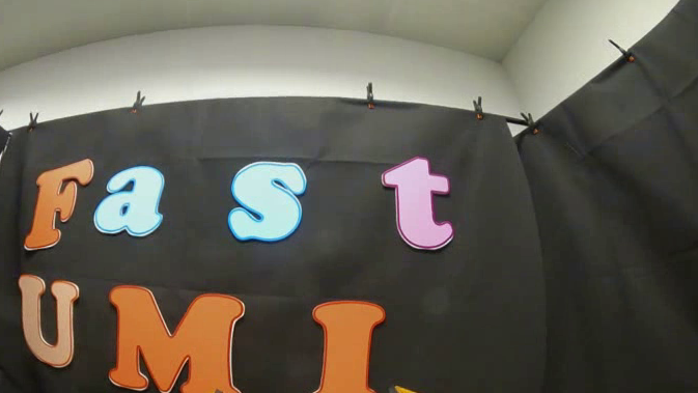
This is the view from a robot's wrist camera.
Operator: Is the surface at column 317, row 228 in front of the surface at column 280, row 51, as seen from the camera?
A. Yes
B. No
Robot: A.
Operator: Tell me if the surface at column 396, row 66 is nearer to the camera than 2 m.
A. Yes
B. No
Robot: B.
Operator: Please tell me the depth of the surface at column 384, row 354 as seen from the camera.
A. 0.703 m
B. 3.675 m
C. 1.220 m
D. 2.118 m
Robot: A.
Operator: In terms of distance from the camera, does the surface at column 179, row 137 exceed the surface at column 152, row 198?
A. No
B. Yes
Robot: B.
